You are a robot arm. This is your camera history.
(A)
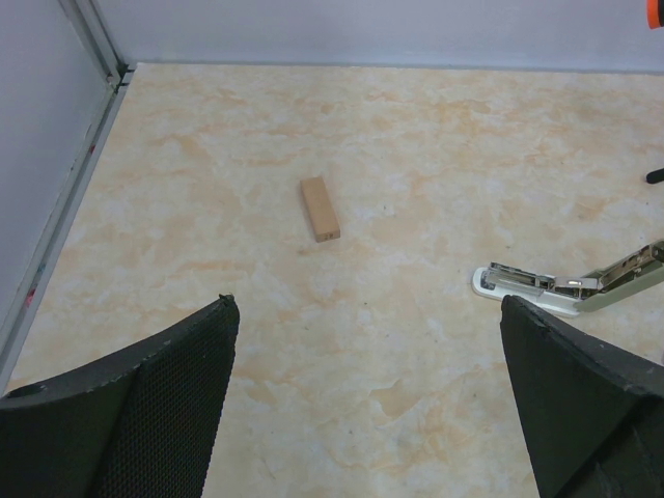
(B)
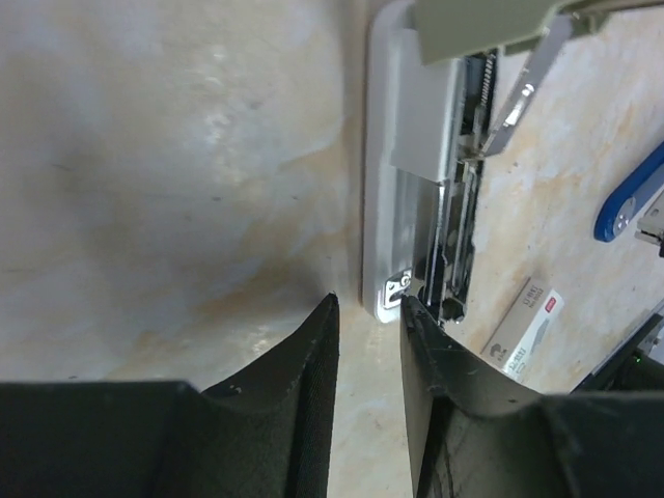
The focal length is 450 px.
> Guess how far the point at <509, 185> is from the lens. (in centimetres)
19.7 cm.
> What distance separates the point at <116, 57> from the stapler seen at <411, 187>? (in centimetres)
8.6 cm.
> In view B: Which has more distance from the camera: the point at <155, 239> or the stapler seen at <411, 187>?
The stapler seen at <411, 187>.
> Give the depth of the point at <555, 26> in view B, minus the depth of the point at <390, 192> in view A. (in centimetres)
-41.3 cm.
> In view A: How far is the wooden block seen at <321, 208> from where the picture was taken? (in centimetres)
47.4 cm.
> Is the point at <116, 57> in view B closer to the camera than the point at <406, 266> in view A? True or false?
True.
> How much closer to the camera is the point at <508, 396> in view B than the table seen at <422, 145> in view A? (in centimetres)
47.2 cm.
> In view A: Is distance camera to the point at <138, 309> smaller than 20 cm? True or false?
False.
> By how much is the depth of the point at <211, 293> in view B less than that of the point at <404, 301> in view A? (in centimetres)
30.2 cm.
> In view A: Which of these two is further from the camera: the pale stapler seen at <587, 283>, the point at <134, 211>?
The point at <134, 211>.
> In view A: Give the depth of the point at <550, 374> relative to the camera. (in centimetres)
10.4 cm.
